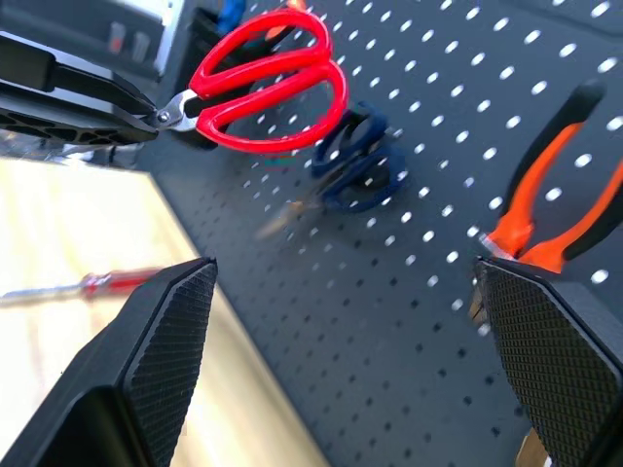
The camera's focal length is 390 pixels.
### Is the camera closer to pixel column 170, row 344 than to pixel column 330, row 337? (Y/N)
Y.

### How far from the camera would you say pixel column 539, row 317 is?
Around 7.6 centimetres.

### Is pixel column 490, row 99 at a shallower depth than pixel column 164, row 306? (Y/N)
N.

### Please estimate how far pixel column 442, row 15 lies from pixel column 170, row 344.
Around 28.6 centimetres.

